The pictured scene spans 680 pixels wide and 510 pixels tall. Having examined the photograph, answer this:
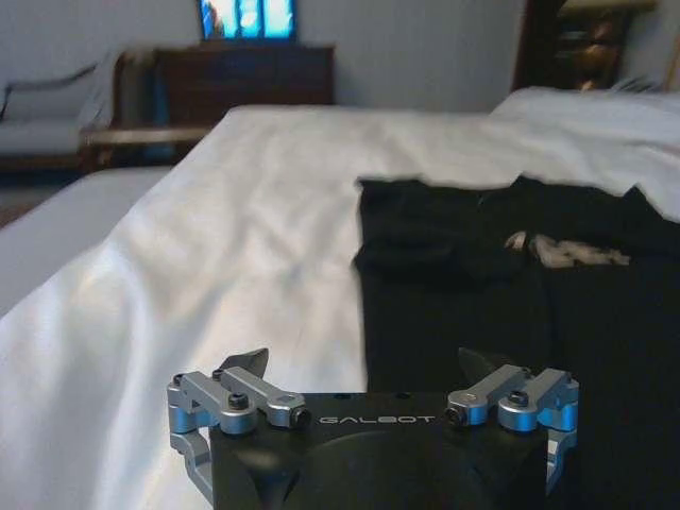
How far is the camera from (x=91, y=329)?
30.7cm

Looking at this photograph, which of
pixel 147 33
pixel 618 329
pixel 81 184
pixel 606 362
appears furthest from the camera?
pixel 147 33

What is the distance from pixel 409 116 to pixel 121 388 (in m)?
1.214

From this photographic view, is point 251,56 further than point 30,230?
Yes

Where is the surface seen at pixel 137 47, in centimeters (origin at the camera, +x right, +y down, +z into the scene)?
(-122.7, -128.3, 249.5)

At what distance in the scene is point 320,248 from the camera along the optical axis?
451mm

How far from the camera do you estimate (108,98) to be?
2.497m

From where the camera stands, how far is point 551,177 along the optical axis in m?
0.701

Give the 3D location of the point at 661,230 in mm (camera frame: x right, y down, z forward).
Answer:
(364, -35, 474)

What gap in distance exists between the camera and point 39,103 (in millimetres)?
2955

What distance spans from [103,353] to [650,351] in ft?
1.262

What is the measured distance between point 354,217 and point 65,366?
350mm

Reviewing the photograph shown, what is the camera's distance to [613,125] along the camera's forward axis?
1.089 meters

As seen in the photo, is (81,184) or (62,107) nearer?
(81,184)

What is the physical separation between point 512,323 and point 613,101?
1144 mm

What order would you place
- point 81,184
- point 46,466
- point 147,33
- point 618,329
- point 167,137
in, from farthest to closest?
point 147,33 → point 167,137 → point 81,184 → point 618,329 → point 46,466

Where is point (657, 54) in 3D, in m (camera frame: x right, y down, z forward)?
(1.601, -1.050, 2.119)

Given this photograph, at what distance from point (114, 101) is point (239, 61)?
0.809 metres

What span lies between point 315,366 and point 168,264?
217 millimetres

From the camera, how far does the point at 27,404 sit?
237mm

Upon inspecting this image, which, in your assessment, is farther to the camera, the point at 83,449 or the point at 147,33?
the point at 147,33

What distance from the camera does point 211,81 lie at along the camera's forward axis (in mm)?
2739

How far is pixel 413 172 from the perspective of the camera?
0.718 metres
